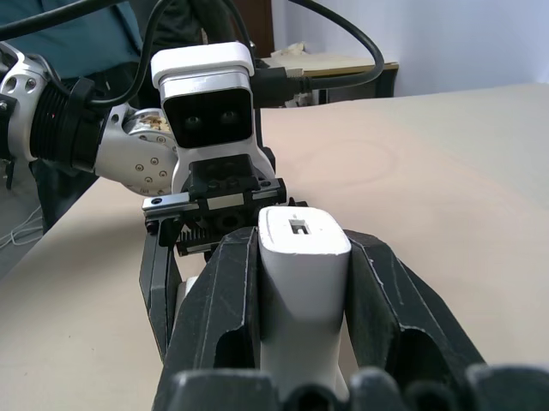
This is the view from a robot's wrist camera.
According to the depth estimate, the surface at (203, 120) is 160 millimeters from the camera.
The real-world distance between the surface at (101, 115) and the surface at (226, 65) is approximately 123 millimeters.
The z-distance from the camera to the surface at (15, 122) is 210 millimeters.
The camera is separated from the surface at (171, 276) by 145 millimeters.
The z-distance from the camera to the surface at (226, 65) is 152 millimeters.
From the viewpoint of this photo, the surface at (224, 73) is 152 millimeters away.
